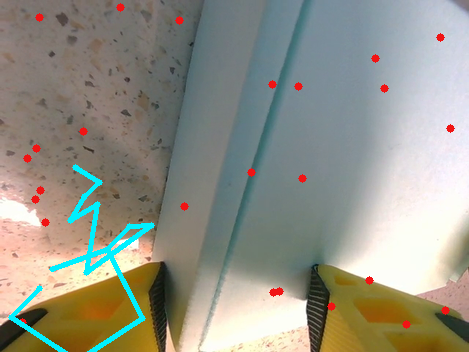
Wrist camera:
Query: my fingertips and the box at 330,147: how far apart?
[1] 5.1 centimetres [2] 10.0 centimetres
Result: [1]
